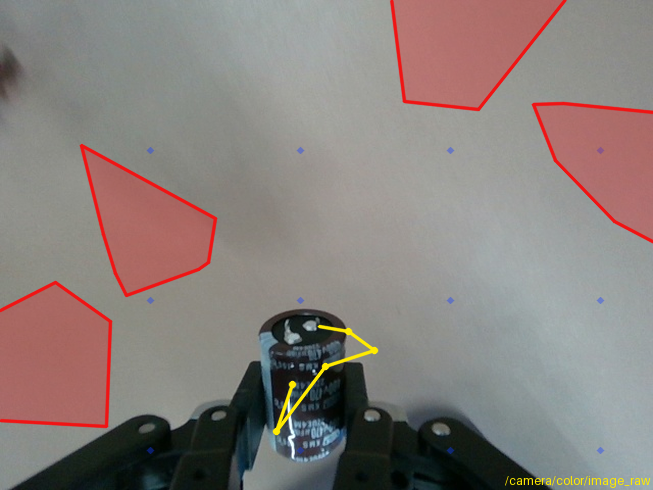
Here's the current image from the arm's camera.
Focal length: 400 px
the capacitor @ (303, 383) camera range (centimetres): 12.9
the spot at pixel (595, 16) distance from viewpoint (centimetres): 21.3
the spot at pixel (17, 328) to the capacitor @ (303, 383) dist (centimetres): 28.1
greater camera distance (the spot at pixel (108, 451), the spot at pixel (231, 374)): spot at pixel (231, 374)
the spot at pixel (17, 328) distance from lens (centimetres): 29.5
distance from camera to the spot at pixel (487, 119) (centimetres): 23.1
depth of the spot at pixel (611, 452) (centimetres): 28.4
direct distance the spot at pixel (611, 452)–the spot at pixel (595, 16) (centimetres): 28.8
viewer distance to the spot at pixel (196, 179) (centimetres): 25.4
